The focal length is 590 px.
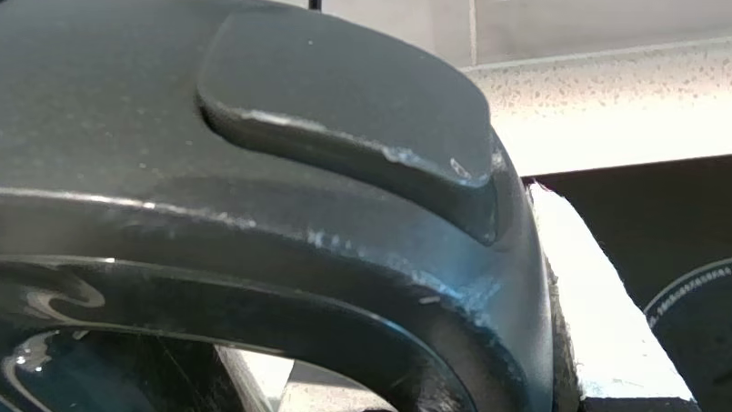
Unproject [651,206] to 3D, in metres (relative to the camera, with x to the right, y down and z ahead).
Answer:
(0.182, 0.000, 0.362)

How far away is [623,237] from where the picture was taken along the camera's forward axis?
350 millimetres

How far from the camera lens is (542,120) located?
0.425m

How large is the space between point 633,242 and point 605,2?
15.7cm

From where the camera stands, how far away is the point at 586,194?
377 mm

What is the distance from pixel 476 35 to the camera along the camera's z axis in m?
0.391

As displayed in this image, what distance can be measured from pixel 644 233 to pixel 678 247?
2.2 cm

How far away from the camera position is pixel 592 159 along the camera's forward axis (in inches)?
16.03

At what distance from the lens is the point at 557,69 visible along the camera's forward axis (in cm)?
40.8

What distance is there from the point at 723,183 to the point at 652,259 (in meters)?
0.080

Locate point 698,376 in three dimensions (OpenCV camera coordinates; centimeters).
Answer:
(17.2, 8.8, 28.6)

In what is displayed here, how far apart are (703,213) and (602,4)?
149 mm

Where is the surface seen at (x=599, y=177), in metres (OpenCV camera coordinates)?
(0.156, -0.019, 0.383)

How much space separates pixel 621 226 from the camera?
356 mm

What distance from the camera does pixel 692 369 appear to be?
0.290 m

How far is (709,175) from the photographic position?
36.8cm

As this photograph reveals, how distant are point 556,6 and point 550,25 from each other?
0.041 feet
